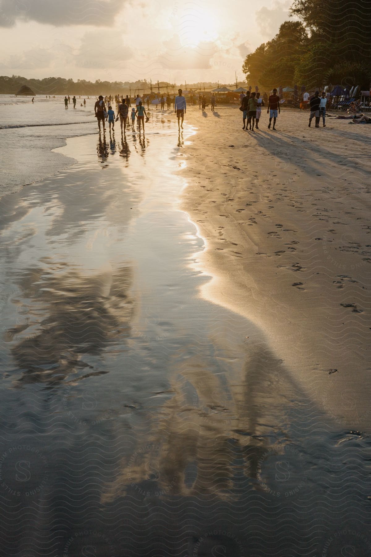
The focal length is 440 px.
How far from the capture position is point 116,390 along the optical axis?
3195 mm

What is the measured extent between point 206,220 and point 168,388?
4.67 meters

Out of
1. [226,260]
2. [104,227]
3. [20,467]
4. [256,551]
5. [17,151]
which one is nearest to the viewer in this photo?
[256,551]

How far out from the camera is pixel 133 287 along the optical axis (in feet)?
16.2

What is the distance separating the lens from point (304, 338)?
3805 millimetres

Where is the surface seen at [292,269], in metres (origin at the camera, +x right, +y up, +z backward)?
(1.28, 0.11, -5.34)

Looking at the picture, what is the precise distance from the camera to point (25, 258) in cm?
594

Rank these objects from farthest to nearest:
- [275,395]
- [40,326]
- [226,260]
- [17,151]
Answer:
[17,151] → [226,260] → [40,326] → [275,395]

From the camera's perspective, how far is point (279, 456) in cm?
257

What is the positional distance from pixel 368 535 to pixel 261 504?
20.3 inches

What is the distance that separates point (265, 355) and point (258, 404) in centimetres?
65

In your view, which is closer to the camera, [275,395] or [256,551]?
[256,551]

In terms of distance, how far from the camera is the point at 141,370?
3.42m

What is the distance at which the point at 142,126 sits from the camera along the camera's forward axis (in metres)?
31.2

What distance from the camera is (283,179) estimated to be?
1030 cm

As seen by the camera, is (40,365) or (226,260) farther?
(226,260)

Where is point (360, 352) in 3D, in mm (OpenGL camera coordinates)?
(1411, -594, -3580)

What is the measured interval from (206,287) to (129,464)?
259cm

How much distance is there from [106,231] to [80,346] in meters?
3.52

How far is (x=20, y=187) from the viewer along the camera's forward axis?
35.7ft

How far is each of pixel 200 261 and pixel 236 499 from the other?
3.63 metres

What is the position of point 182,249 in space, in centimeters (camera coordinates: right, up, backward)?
(-4, 41, -617)

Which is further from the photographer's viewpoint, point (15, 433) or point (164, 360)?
point (164, 360)
